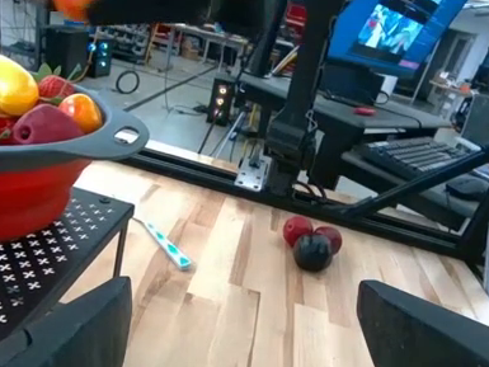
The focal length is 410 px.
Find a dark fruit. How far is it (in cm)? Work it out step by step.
Position in the image: (314, 246)
Edges: (294, 252), (332, 252)
Size in the image = 332 - 294 = 38 px
Actual size: about 4.7 cm
Distance = focal length * actual size / size in the image = 410 * 4.7 / 38 = 50.7 cm
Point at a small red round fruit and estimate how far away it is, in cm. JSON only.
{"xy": [297, 227], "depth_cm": 54.0}
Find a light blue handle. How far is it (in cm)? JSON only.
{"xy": [175, 255], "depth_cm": 44.1}
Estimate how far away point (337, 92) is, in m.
1.051
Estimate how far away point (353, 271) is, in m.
0.495
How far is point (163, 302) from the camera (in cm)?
38.4
